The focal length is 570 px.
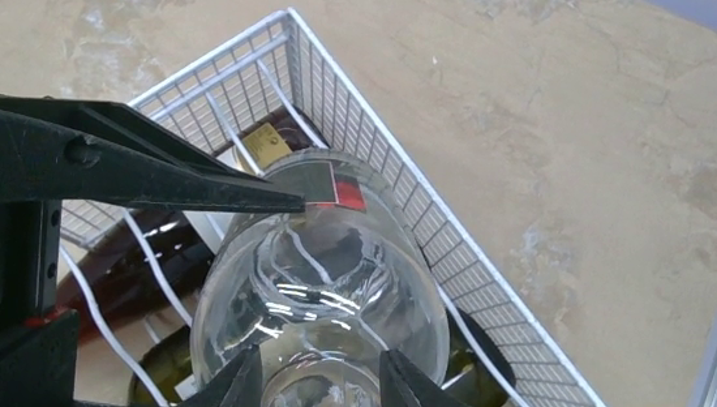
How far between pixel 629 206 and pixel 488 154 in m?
0.122

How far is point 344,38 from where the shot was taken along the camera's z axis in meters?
0.498

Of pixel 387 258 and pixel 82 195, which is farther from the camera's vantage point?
pixel 387 258

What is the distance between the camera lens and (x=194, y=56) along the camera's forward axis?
48.3 centimetres

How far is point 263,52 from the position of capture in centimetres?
34.5

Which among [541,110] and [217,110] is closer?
[217,110]

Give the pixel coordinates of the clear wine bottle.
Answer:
[316,273]

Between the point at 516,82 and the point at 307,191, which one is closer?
the point at 307,191

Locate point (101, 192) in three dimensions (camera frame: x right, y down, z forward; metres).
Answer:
(-0.070, -0.003, 0.149)

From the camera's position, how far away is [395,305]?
174 mm

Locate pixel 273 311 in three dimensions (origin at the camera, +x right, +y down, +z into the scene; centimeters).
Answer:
(-2.6, 3.2, 16.8)

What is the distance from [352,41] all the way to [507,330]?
0.288 meters

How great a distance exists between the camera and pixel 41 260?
0.604ft

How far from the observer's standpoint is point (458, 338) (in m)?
0.350

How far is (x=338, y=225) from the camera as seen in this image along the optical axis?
0.187 meters

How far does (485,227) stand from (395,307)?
0.300 meters

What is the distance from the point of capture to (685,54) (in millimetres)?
517

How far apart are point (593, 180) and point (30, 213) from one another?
0.426m
